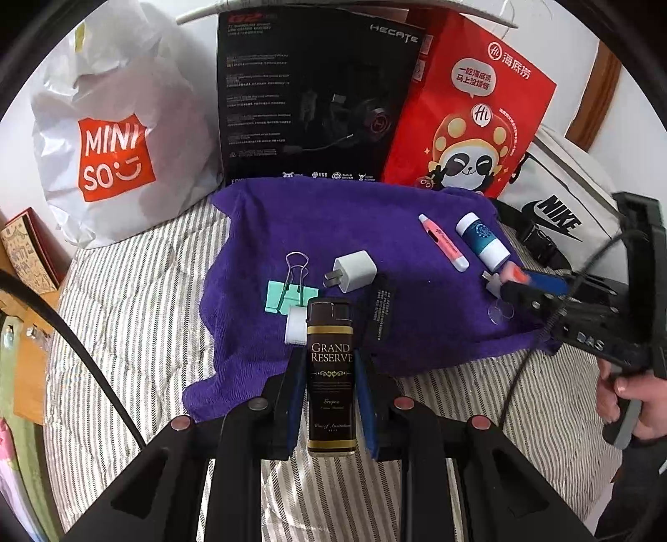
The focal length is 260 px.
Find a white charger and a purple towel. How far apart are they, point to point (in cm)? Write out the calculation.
White charger: at (355, 269), depth ≈ 21.4 cm
Purple towel: at (441, 324), depth ≈ 22.9 cm
Difference across the image ≈ 10.0 cm
Depth difference = 22.9 − 21.4 = 1.5 cm
Straight-line distance = √(difference across the image² + depth difference²) = √(10.0² + 1.5²) = 10.1 cm
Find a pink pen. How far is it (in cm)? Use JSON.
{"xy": [438, 236], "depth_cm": 28.1}
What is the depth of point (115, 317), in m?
0.185
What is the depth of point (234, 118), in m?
0.214
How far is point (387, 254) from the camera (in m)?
0.266
